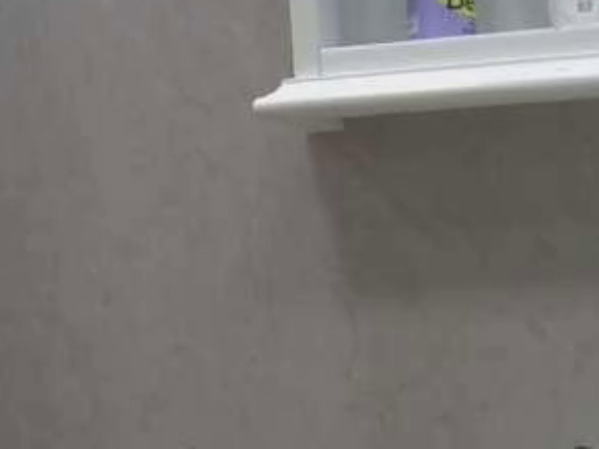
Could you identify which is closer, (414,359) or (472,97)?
(472,97)

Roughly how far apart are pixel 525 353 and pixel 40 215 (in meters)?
0.389

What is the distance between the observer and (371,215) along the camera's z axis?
582 mm

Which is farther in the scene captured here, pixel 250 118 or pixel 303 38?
pixel 250 118

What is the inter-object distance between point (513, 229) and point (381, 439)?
18.4cm

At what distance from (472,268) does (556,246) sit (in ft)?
0.200

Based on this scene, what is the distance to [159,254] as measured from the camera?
2.042 ft

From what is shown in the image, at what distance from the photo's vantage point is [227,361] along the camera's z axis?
0.614 m

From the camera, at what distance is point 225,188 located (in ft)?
1.994

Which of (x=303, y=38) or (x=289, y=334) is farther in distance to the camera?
(x=289, y=334)

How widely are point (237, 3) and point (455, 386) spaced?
323 mm

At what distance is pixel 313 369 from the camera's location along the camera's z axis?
597 millimetres

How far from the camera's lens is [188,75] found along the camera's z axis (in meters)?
0.610

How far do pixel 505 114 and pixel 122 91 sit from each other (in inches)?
11.30

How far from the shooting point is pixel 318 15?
0.498 meters

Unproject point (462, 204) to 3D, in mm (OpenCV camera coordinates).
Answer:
(117, -14, 565)

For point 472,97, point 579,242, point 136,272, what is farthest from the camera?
point 136,272

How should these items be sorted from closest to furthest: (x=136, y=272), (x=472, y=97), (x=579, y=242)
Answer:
(x=472, y=97), (x=579, y=242), (x=136, y=272)

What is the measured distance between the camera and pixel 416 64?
1.583ft

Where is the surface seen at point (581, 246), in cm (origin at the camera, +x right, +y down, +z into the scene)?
(19.8, 1.5, 54.5)

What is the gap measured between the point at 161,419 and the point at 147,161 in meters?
0.201

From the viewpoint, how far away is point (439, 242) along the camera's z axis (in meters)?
0.570

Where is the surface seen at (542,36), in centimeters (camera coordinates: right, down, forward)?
(14.2, -10.9, 46.2)
